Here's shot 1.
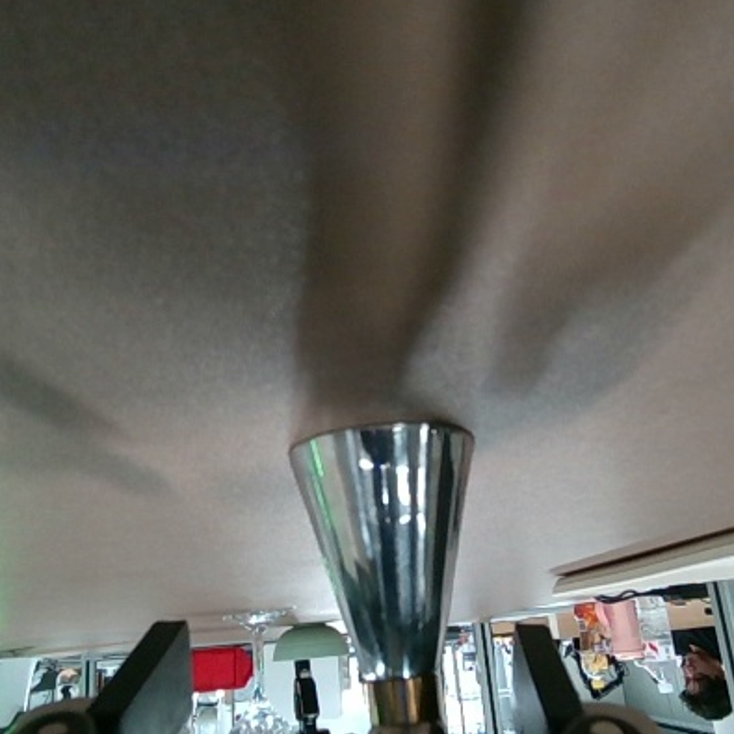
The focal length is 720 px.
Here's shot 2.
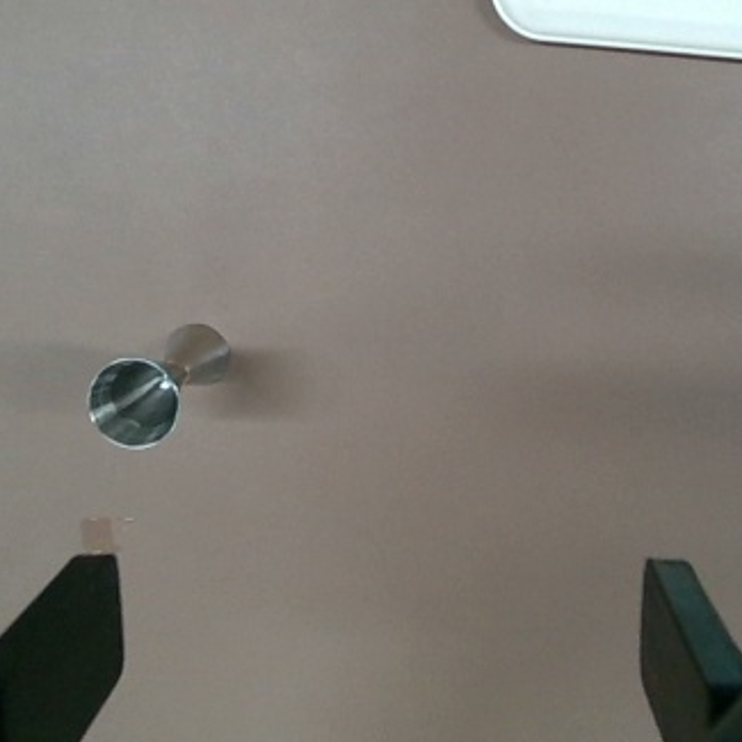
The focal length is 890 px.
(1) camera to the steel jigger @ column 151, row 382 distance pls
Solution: 477 mm.
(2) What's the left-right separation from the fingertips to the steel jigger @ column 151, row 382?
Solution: Should be 144 mm to the left.
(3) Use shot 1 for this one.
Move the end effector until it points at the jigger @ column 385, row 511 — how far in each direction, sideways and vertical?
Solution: 9 mm to the right and 43 mm up.
